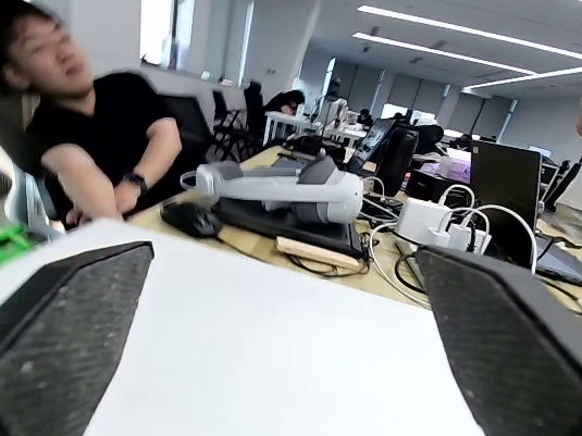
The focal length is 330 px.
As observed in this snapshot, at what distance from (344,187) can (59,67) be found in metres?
0.75

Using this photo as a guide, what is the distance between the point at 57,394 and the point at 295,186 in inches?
20.12

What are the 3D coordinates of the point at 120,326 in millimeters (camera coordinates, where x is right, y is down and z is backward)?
(-43, 28, -81)

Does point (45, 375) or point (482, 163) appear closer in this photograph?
point (45, 375)

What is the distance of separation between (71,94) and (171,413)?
2.901 feet

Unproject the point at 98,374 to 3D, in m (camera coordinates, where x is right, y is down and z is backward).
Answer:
(-0.043, 0.035, -0.070)

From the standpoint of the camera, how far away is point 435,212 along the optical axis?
56.4 cm

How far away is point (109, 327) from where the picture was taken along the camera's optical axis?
0.08 meters

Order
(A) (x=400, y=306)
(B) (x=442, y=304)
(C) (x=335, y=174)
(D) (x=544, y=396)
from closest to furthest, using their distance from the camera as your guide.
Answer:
(D) (x=544, y=396) < (B) (x=442, y=304) < (A) (x=400, y=306) < (C) (x=335, y=174)

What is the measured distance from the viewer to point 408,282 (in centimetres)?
52.1

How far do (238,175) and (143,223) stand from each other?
0.22 m

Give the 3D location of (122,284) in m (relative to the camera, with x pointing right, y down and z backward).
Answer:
(-0.043, 0.017, -0.082)

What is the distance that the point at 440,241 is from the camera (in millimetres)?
543

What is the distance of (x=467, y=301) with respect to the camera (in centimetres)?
7.3

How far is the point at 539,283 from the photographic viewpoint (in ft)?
0.21

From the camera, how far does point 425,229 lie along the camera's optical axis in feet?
1.82

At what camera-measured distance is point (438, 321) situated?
86 millimetres

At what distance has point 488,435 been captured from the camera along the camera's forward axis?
65 millimetres

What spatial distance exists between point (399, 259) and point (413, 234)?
5.0cm

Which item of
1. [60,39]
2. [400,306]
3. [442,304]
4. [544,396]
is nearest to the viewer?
[544,396]

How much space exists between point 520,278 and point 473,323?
0.01 metres

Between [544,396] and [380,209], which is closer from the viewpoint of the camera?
[544,396]
